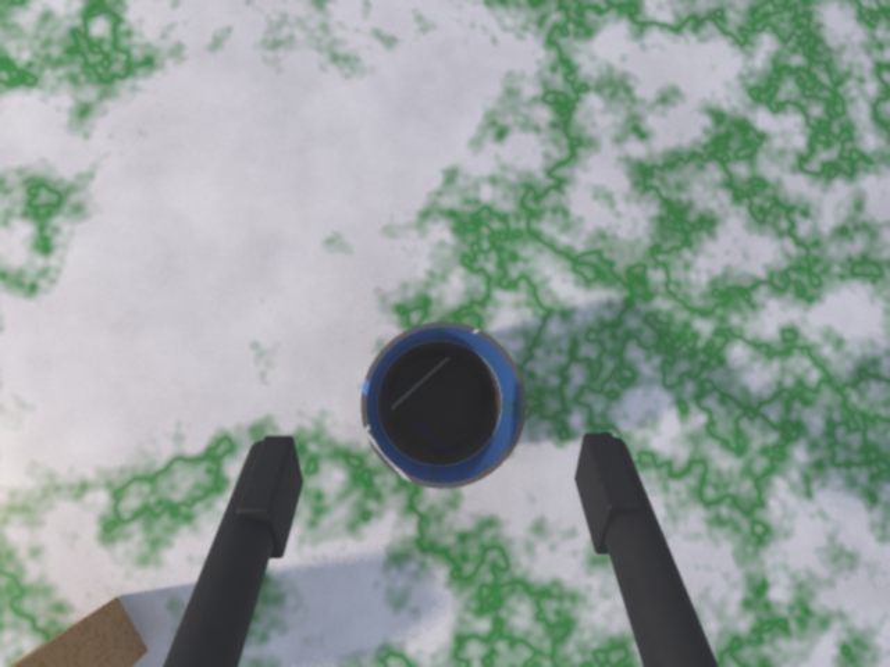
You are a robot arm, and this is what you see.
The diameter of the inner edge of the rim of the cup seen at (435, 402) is 4.9 centimetres.
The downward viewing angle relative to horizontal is 82 deg.
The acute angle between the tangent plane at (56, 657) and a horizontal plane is 90 deg.
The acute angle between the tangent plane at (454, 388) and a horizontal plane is 0 deg.
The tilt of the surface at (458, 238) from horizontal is 0 deg.
